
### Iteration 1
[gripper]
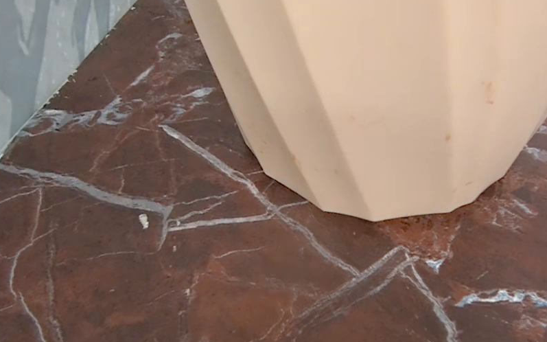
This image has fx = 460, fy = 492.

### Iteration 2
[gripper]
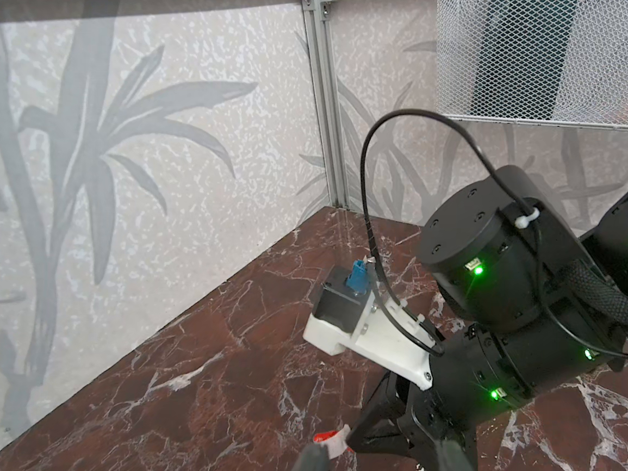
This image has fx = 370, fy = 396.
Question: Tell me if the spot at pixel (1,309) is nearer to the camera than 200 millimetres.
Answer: Nope

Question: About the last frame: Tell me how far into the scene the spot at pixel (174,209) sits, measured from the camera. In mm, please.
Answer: 577

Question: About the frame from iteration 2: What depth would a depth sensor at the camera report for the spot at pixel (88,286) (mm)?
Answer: 505

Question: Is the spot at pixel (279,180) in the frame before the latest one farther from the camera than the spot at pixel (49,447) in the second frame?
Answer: Nope

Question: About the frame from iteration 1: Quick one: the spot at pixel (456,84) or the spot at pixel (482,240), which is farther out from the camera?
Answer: spot at pixel (482,240)

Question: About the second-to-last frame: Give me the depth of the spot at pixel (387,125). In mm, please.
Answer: 157

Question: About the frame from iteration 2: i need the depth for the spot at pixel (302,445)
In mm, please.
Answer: 363

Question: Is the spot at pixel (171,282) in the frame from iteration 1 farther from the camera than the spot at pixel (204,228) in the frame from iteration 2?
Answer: Nope

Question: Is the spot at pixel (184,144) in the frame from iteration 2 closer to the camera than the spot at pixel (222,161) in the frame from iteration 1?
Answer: Nope

